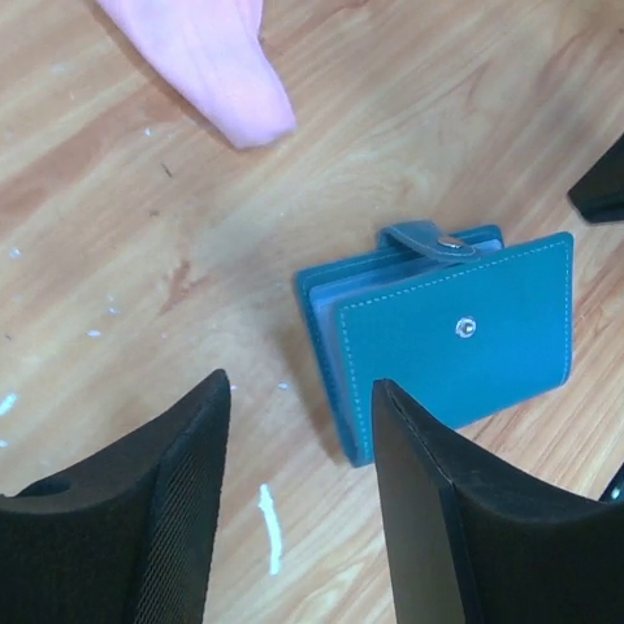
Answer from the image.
Input: Project the fingertip-to-card holder at x=438, y=312 vector onto the approach axis: how long is it? Reply in plain English.
Output: That'd be 5.3 centimetres.
Input: Is it a move to the right to line the TCP up with the card holder at x=438, y=312? True or false?
Output: True.
Input: Tell me the sideways distance I'd have to cover to line up with the small white scrap at x=265, y=503. Reply in plain English.
Output: 1.5 centimetres to the left, approximately.
Input: What distance is the small white scrap at x=265, y=503 from the camera at? Reply in plain English.
Output: About 21.7 centimetres from the camera.
